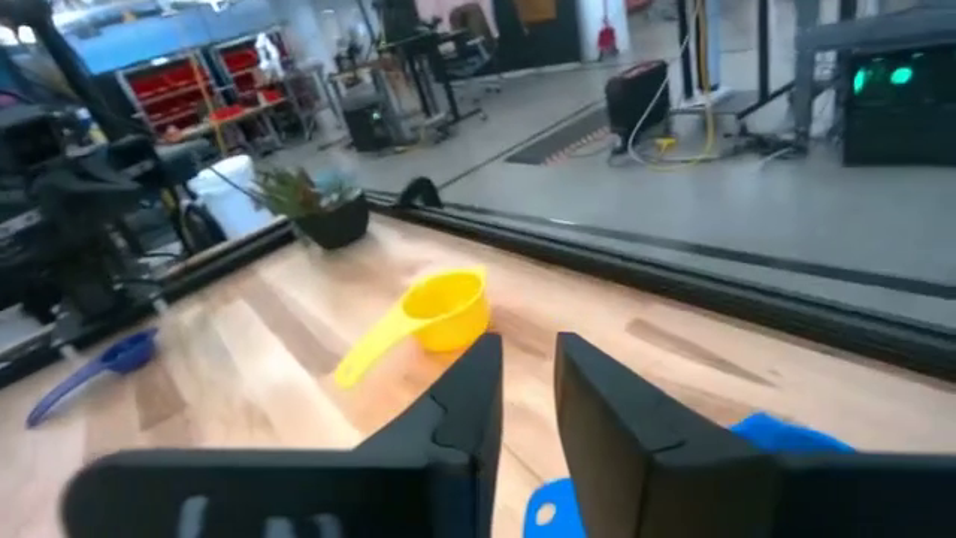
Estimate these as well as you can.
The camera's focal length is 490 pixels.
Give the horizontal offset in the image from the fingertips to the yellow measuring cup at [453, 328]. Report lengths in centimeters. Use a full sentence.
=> Laterally, the yellow measuring cup at [453, 328] lies away from the gripper tips by 3.3 centimeters left.
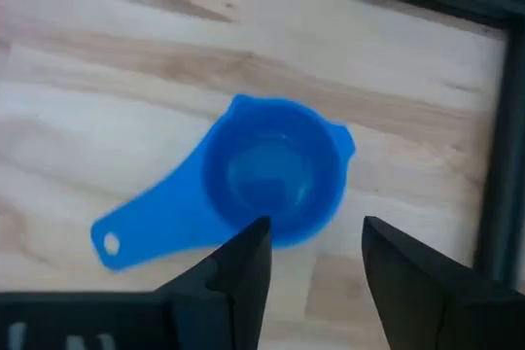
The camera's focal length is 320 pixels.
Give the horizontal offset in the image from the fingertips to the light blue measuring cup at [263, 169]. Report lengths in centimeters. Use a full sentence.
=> Laterally, the light blue measuring cup at [263, 169] lies away from the gripper tips by 2.4 centimeters left.
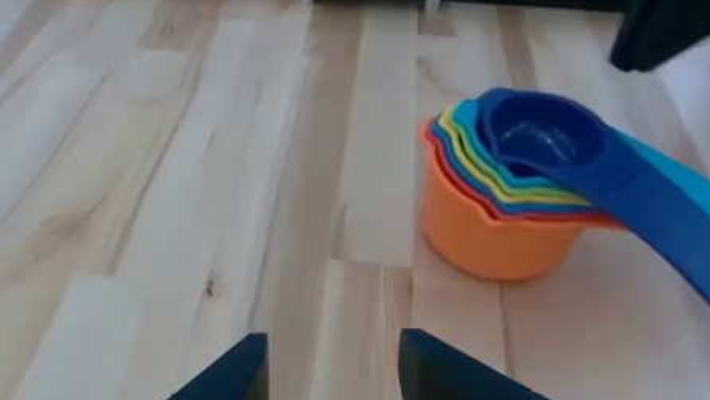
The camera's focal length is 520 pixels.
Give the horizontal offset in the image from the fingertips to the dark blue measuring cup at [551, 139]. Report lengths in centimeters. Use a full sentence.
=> Laterally, the dark blue measuring cup at [551, 139] lies away from the gripper tips by 11.9 centimeters right.
